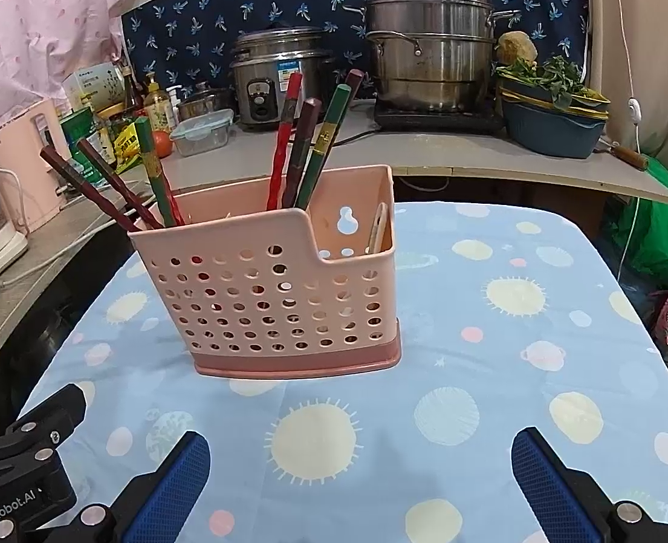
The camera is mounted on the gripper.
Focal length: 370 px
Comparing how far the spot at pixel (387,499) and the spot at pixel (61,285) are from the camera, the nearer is the spot at pixel (387,499).
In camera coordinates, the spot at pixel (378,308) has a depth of 262 mm.
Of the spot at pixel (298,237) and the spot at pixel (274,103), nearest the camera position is the spot at pixel (298,237).
